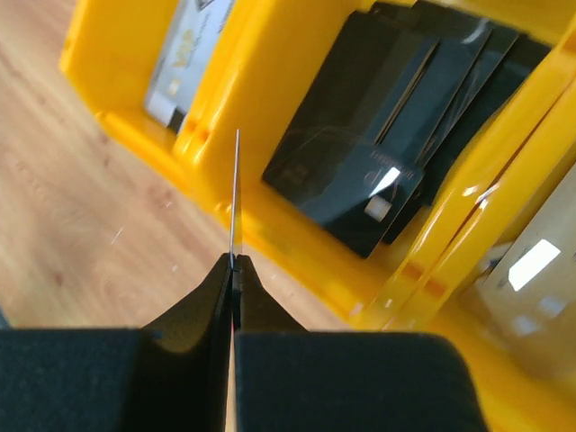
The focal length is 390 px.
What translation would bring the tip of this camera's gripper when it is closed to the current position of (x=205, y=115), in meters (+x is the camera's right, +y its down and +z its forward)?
(-0.020, -0.067, 0.035)

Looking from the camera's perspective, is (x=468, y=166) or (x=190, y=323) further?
(x=468, y=166)

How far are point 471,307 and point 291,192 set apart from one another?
11.3cm

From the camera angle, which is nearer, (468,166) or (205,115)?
(468,166)

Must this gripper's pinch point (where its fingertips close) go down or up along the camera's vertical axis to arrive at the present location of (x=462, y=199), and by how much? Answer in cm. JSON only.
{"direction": "up", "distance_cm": 2.4}

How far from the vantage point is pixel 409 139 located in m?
0.20

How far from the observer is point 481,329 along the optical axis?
0.659 ft

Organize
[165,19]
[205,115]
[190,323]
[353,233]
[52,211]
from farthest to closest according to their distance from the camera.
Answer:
1. [52,211]
2. [165,19]
3. [353,233]
4. [205,115]
5. [190,323]

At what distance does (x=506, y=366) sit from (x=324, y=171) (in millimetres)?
129

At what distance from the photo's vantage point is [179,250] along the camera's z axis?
0.30 metres

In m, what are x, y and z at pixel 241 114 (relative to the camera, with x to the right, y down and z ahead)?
(-0.023, -0.050, 0.191)

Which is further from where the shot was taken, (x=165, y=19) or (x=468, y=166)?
(x=165, y=19)

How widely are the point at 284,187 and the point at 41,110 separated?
0.29 m

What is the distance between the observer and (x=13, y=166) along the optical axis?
39.4cm

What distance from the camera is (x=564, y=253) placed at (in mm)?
187

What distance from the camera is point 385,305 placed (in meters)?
0.15

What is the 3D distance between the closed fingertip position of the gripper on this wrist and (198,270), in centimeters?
15.5

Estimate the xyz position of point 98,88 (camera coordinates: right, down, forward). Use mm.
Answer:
(-130, -87, 252)

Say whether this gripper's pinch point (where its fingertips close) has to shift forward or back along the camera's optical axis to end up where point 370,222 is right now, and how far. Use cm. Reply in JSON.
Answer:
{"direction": "forward", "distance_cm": 5.7}

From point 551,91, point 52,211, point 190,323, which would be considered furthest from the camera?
point 52,211

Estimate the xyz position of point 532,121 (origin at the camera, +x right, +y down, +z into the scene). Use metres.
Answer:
(0.076, -0.030, 0.128)

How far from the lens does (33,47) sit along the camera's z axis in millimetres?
362

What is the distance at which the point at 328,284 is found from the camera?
202 millimetres

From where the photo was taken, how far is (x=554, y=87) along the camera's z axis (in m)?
0.13

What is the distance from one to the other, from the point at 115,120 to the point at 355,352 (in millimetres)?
271

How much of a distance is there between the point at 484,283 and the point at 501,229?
0.08 metres
